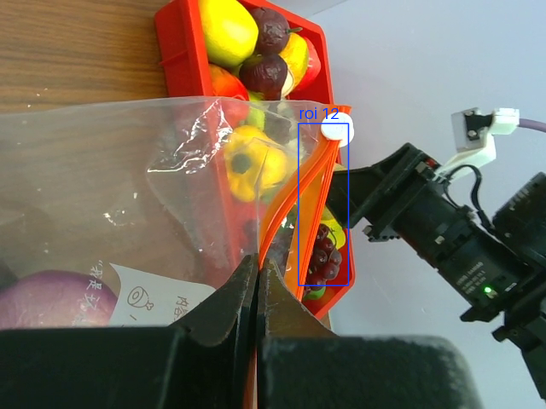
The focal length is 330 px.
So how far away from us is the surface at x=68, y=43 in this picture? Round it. Around 0.29 m
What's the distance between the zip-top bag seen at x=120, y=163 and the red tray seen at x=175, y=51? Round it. Around 0.13 m
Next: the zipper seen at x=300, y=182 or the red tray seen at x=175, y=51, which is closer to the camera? The zipper
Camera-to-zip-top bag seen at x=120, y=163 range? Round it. Around 0.33 m
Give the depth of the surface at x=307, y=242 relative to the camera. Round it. Around 0.15 m
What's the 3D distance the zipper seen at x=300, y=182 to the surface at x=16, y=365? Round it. Around 0.12 m
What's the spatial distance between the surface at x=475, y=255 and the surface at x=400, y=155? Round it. Around 0.11 m
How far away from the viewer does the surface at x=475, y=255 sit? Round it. Around 0.28 m
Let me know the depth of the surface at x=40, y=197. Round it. Around 0.27 m
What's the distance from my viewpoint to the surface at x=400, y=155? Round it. Around 0.30 m
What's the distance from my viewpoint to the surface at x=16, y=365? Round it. Around 0.03 m
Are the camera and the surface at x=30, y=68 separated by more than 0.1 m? Yep
